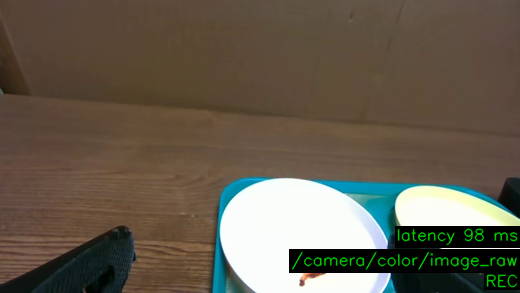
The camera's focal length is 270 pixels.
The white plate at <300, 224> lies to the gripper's right.
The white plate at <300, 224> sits 32.5 centimetres from the camera.
